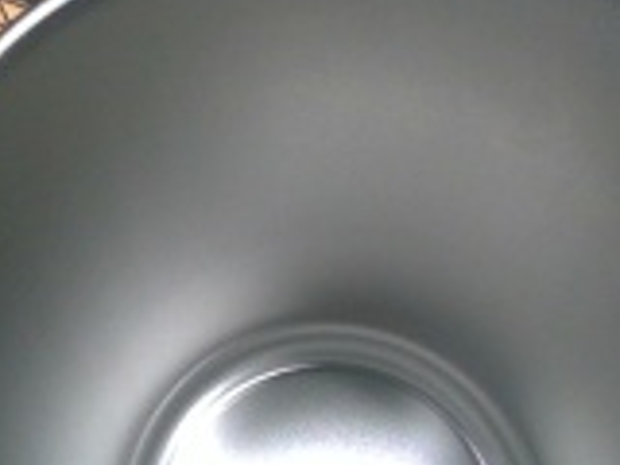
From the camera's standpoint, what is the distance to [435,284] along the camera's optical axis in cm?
10.7

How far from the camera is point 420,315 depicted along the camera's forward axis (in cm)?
11.1

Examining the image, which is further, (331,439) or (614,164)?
(331,439)

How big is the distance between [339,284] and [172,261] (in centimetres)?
2.4

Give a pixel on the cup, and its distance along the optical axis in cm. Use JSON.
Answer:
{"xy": [389, 323], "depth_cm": 11.5}

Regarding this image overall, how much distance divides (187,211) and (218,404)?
0.03 metres

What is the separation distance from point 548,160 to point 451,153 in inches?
0.42

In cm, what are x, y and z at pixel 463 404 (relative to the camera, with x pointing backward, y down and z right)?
(-11.3, 2.3, 2.0)

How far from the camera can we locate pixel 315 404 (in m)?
0.12

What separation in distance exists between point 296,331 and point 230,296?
13mm

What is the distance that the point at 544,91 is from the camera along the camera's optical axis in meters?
0.09

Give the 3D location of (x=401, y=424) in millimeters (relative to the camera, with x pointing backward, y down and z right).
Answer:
(-115, 26, 12)

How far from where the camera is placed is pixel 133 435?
103 millimetres

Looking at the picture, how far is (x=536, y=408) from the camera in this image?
10.3 cm

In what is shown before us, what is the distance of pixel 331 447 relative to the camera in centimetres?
11.3

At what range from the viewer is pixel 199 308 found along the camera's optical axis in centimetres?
10.7
